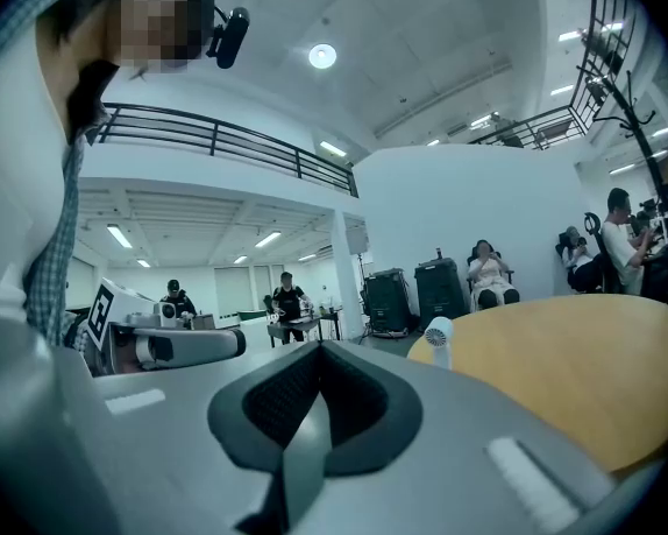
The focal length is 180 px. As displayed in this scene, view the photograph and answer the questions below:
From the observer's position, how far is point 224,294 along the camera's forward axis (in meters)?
5.834

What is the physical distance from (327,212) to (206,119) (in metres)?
2.367

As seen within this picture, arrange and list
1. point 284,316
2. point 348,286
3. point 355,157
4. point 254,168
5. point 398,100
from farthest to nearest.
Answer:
point 355,157 > point 398,100 > point 348,286 > point 284,316 > point 254,168

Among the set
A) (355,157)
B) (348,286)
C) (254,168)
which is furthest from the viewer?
(355,157)

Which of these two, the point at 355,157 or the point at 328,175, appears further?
the point at 355,157

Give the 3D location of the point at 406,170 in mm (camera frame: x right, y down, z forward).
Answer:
(1334, -1723, 2800)

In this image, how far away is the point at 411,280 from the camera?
9.321 feet

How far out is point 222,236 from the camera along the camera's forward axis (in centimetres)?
348.9

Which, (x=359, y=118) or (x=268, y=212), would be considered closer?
(x=268, y=212)

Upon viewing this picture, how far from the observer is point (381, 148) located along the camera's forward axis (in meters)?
5.099

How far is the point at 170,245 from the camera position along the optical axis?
3209 mm

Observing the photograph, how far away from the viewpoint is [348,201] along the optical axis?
3.229 m

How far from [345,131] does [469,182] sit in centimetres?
331.4

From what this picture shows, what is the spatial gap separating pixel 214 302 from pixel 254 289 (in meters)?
1.561

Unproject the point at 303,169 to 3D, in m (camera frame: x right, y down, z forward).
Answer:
(-0.554, -1.790, 2.909)

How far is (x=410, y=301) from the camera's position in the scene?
2.672 meters

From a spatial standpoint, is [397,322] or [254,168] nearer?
[254,168]

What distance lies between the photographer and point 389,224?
311.3 cm

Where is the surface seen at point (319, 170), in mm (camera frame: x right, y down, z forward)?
(-283, -1969, 3273)

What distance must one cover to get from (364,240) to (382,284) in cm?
69.7

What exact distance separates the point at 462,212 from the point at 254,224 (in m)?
3.739

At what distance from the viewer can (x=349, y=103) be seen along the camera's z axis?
11.872 feet

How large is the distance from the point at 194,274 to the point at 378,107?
805.3cm
